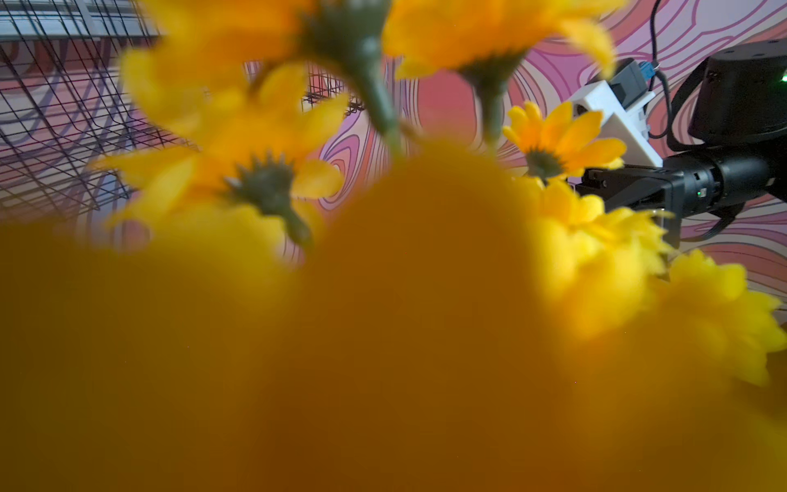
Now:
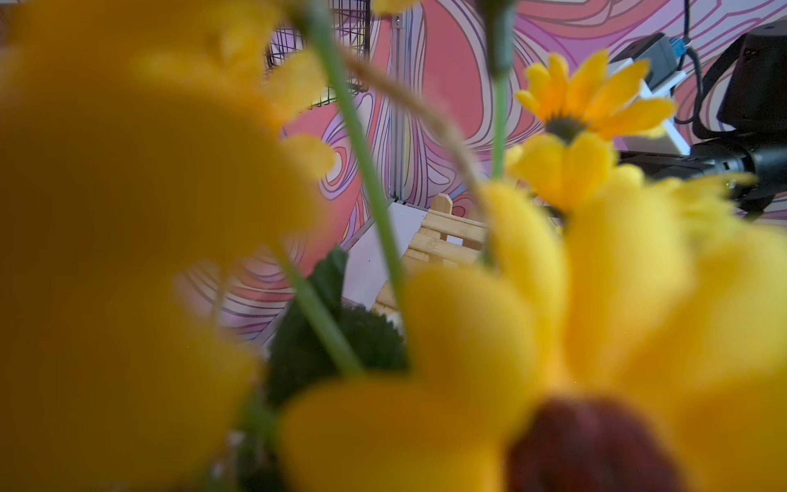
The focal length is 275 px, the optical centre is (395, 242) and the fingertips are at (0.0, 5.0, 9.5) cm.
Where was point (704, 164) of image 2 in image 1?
[674, 175]
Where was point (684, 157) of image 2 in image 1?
[657, 169]
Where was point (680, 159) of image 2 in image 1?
[653, 171]
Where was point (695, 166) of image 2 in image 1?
[665, 177]
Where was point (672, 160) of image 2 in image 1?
[646, 172]
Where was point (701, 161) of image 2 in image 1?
[672, 173]
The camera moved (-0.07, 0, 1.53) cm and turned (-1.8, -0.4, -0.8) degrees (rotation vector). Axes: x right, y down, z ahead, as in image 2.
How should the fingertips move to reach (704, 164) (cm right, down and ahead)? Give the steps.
Match in image 1: (674, 175)
Lens distortion: small
Without the rotation = (674, 175) rotated by (1.8, 0.4, 0.8) degrees = (681, 169)
Parallax in x = 681 - 704 = -23 px
Pixels from centre = 681 - 395 = 286 px
Depth = (focal length * move right - pixels from centre * move ahead) / parallax = (275 * (-0.07) - 286 * 1.53) / (-23) = (-19.25 - 437.58) / (-23) = -456.83 / (-23) = 19.9 cm
Right of the camera ≈ 22.5 cm
Down from the camera ≈ -5.3 cm
From the fingertips = (right, down, depth) - fingertips = (22.5, -5.3, 19.9) - (0.0, 5.0, 9.5) = (22.5, -10.3, 10.4) cm
If I closed now, would that point be between the fingertips? no
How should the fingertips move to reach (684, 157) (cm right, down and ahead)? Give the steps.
Match in image 1: (657, 169)
Lens distortion: small
Without the rotation = (657, 169) rotated by (1.8, 0.4, 0.8) degrees = (664, 163)
Parallax in x = 664 - 684 = -20 px
Pixels from centre = 664 - 395 = 269 px
Depth = (focal length * move right - pixels from centre * move ahead) / parallax = (275 * (-0.07) - 269 * 1.53) / (-20) = (-19.25 - 411.57) / (-20) = -430.82 / (-20) = 21.5 cm
Right of the camera ≈ 22.7 cm
Down from the camera ≈ -6.3 cm
From the fingertips = (right, down, depth) - fingertips = (22.7, -6.3, 21.5) - (0.0, 5.0, 9.5) = (22.7, -11.3, 12.0) cm
If I closed now, would that point be between the fingertips? no
